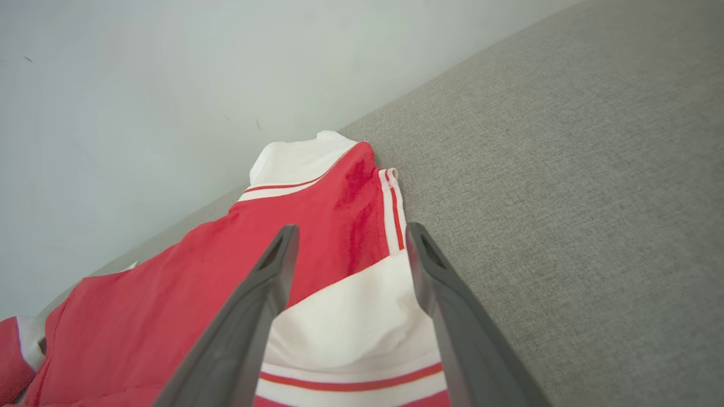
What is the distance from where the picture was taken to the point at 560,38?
243mm

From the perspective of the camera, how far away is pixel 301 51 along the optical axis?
38.6 centimetres

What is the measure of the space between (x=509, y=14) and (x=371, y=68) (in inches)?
8.15

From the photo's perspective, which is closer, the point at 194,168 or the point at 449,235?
the point at 449,235

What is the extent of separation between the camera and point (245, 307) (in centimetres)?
7.4

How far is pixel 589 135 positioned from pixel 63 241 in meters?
0.891

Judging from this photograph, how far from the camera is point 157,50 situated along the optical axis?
36.1 centimetres

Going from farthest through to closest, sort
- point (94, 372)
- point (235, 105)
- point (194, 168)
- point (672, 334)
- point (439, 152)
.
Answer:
point (194, 168) > point (235, 105) > point (94, 372) > point (439, 152) > point (672, 334)

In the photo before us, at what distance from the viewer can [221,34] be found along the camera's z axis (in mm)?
359

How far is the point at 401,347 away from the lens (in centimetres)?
13.7

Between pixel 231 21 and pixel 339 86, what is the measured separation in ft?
0.530

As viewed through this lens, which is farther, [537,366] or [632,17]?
[632,17]

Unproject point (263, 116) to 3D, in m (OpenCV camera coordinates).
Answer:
(-0.160, -0.174, 0.443)

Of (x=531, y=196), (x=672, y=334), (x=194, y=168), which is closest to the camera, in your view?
(x=672, y=334)

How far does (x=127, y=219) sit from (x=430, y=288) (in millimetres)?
687

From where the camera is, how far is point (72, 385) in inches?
9.98

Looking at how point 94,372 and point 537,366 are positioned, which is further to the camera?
point 94,372

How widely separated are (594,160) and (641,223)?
0.149ft

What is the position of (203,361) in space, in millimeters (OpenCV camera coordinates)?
(-35, 30, 60)

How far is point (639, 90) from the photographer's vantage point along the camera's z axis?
0.558ft

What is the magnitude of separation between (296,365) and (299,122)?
40.3cm

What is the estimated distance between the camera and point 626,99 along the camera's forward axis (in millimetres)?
170

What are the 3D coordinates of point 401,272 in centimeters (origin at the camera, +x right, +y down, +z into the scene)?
(2.2, 2.7, 15.9)
